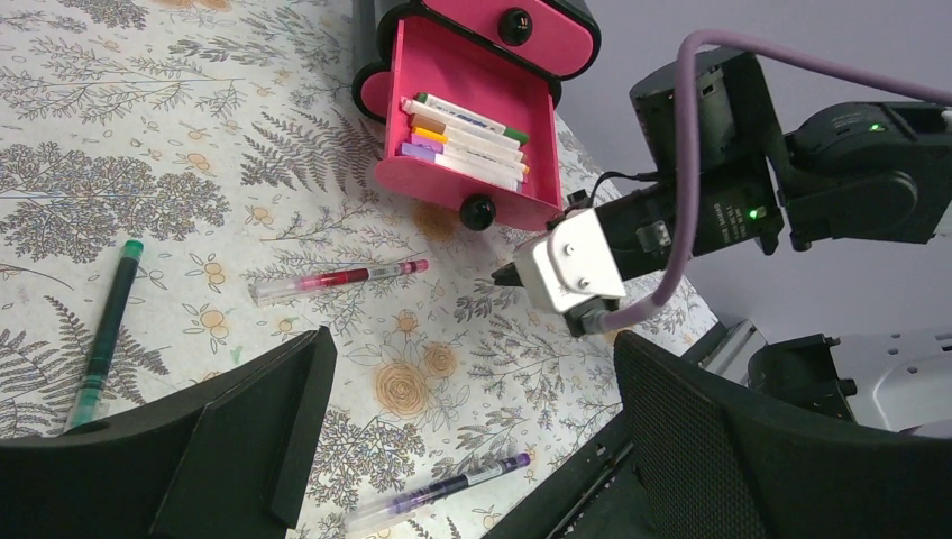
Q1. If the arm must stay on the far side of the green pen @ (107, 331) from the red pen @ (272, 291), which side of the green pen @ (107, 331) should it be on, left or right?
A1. left

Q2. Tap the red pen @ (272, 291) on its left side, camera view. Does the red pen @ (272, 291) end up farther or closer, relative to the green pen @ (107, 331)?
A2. farther

